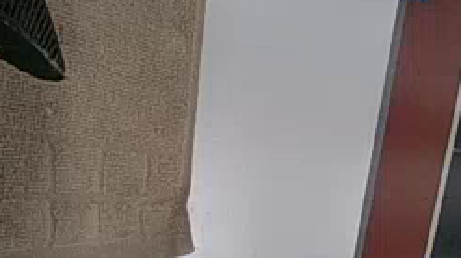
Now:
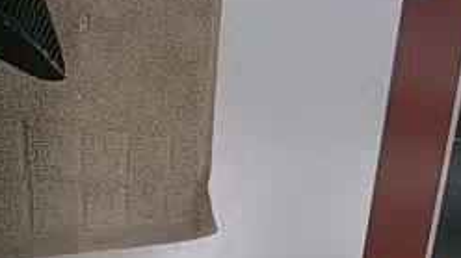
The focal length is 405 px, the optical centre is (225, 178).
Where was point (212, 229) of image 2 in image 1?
[190, 248]
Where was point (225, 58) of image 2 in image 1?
[209, 72]
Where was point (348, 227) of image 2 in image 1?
[336, 243]
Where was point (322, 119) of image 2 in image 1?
[310, 135]
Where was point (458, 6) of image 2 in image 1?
[459, 17]
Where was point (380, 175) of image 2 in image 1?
[377, 184]
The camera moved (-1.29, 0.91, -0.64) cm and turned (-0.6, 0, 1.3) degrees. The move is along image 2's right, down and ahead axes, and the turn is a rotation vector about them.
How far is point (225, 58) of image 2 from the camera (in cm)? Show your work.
Same point in image 1: (209, 72)
Lens distortion: small
With the camera's turn undone = (209, 72) rotated by (0.6, 0, -1.3) degrees = (206, 68)
Shift in x = 206 − 225 = -19 px
Pixels from centre = 206 − 225 = -19 px
Depth = (focal length × move right − pixels from centre × move ahead) / shift = (405 × (-1.29) − (-19) × (-0.64)) / (-19) = (-522.45 − 12.16) / (-19) = -534.61 / (-19) = 28.1 cm
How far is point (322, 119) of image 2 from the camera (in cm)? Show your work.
Same point in image 1: (310, 135)
Lens distortion: small
With the camera's turn undone = (310, 135) rotated by (0.6, 0, -1.3) degrees = (309, 129)
Shift in x = 309 − 322 = -13 px
Pixels from centre = 309 − 225 = 84 px
Depth = (focal length × move right − pixels from centre × move ahead) / shift = (405 × (-1.29) − 84 × (-0.64)) / (-13) = (-522.45 − (-53.76)) / (-13) = -468.69 / (-13) = 36.1 cm
